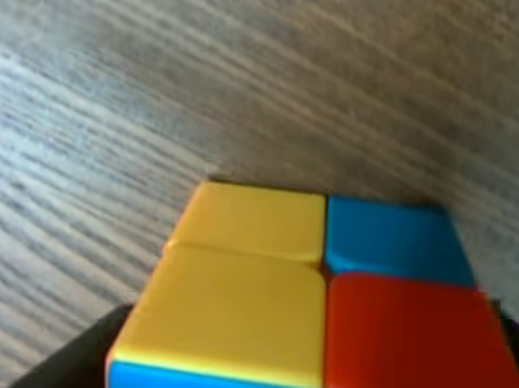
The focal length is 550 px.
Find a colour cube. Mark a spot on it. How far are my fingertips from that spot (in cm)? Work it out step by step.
Where the fingertips would meet: at (307, 332), depth ≈ 9.5 cm
Colour cube: at (309, 333), depth ≈ 7.0 cm
Forward = object depth − fingertip depth = 7.0 − 9.5 = -2.5 cm
Right of the fingertips ≈ 0.1 cm
Down from the fingertips ≈ -0.9 cm
Distance = √(forward² + right² + down²) = √((-2.5)² + 0.1² + (-0.9)²) = 2.7 cm
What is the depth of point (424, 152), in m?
0.103
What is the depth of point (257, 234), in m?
0.091
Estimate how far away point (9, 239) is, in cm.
11.5
